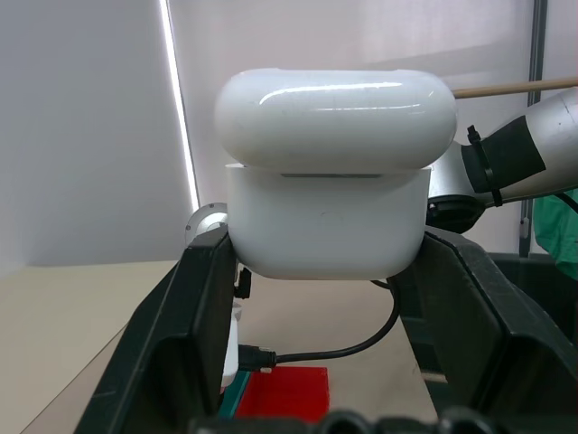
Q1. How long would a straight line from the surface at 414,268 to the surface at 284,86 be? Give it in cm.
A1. 6.2 cm

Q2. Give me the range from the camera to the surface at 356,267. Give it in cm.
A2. 8.9 cm

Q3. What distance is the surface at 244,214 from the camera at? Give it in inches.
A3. 3.4 in

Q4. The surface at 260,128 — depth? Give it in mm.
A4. 68 mm

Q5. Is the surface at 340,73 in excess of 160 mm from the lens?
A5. nope

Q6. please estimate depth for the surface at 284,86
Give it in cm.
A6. 6.8 cm

